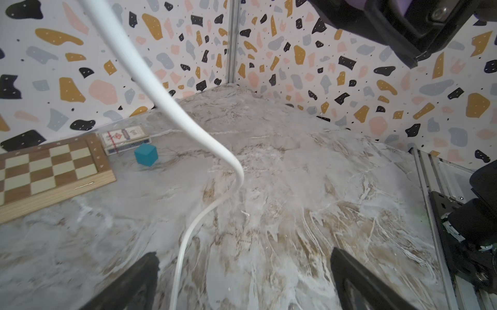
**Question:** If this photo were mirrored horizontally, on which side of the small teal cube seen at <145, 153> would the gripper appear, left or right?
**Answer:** left

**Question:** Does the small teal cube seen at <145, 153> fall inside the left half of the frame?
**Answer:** yes

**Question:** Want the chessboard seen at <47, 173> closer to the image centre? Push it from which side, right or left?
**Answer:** left

